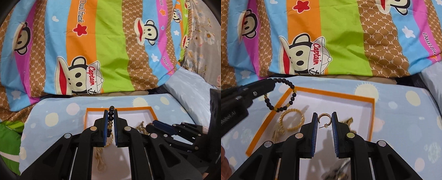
In terms of distance from the camera, does the surface at (399, 147) exceed the orange-rimmed white box at (324, 96)? Write 1 for yes and 0 for no. Answer: 0
need distance the surface at (399, 147) to the orange-rimmed white box at (324, 96) Answer: ~195 mm.
How far off is the surface at (263, 45) from the surface at (325, 86)? Answer: ~413 mm.
